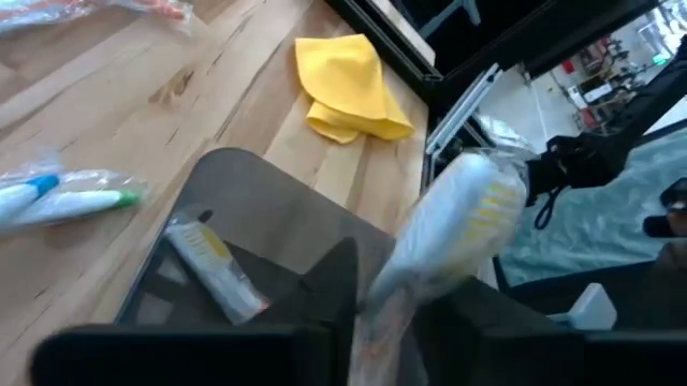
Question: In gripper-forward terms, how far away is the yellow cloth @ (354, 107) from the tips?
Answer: Approximately 27.5cm

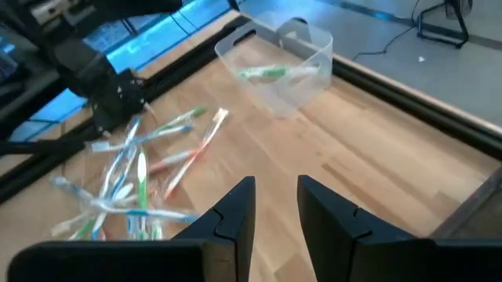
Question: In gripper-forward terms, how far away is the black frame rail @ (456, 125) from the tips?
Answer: Approximately 19.8cm

